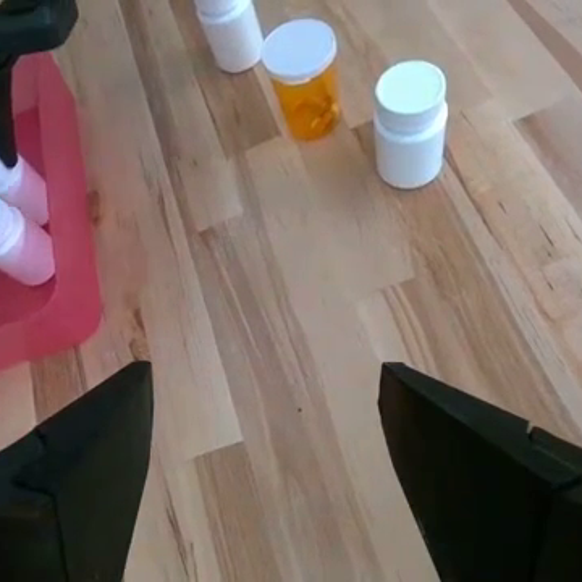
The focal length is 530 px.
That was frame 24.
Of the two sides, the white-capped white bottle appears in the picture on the right.
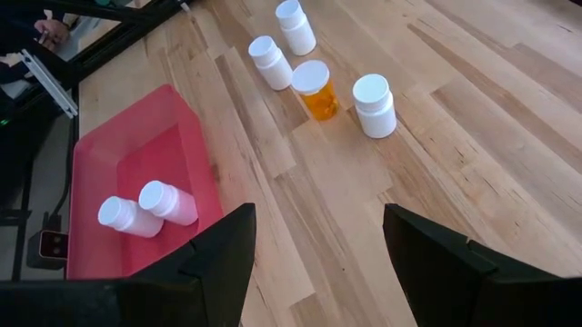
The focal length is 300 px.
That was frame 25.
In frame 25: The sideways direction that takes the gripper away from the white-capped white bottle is right.
